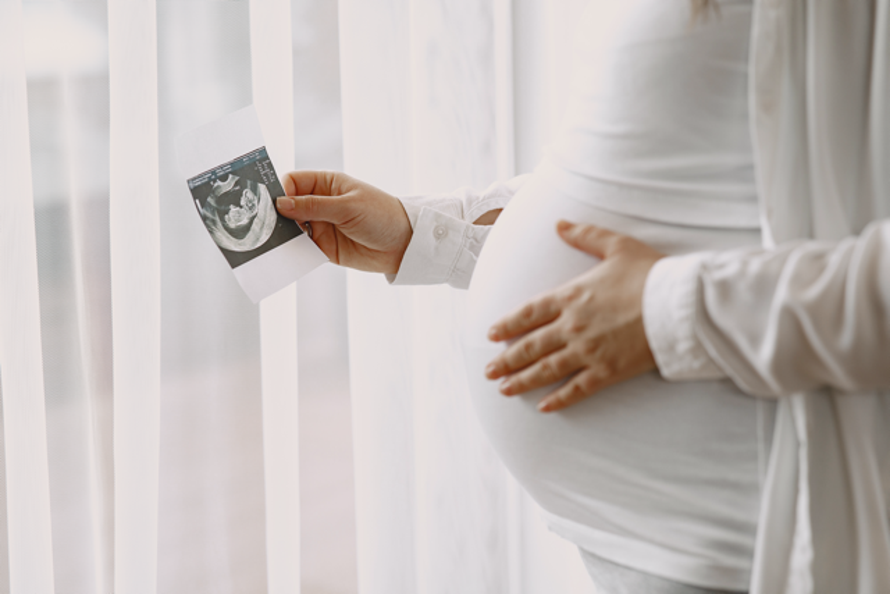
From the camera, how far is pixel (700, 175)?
73.5 cm
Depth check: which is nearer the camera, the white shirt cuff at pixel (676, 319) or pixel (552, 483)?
the white shirt cuff at pixel (676, 319)
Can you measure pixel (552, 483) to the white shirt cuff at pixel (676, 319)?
22.1 cm
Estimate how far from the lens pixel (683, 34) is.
74.5 cm
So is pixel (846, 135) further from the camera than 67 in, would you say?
nope
